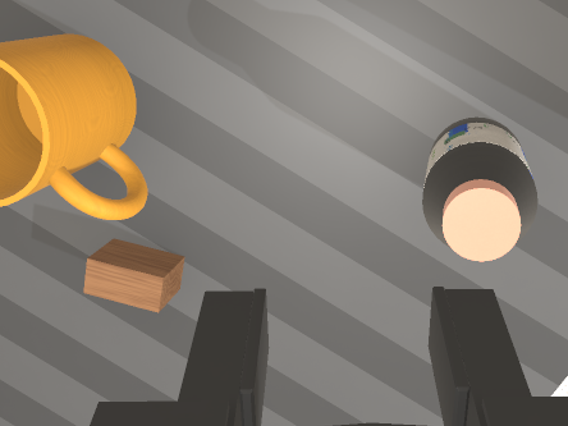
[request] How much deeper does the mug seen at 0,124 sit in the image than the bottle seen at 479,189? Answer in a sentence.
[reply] The depth of the mug seen at 0,124 exceeds that of the bottle seen at 479,189 by 4.9 inches.
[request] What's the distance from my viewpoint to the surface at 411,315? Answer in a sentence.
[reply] From the viewpoint of this photo, the surface at 411,315 is 16.0 inches away.
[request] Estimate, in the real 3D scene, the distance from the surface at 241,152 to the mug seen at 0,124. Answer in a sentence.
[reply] From the surface at 241,152 to the mug seen at 0,124 it is 5.0 inches.
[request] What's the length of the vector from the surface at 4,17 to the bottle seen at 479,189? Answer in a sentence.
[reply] Measured point to point, the surface at 4,17 and the bottle seen at 479,189 are 11.0 inches apart.
